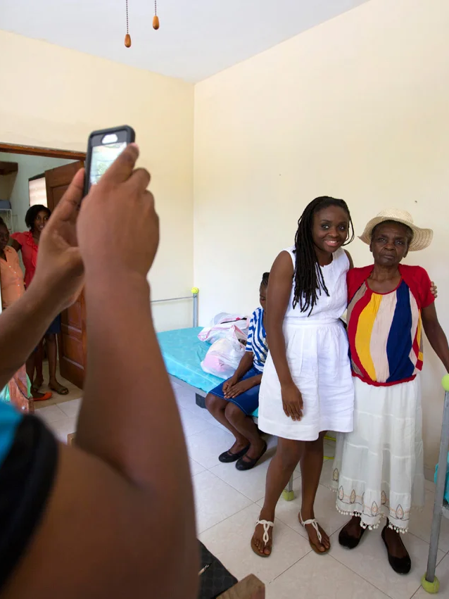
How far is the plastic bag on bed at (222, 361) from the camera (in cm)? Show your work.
Opposite edges: (233, 338), (213, 375)
Real size ~ 28.6 cm
Size in pixels = sqrt((233 - 213)**2 + (375 - 338)**2) = 42 px
Focal length ~ 410 px
Depth = focal length * real size / size in pixels = 410 * 28.6 / 42 = 279.2 cm
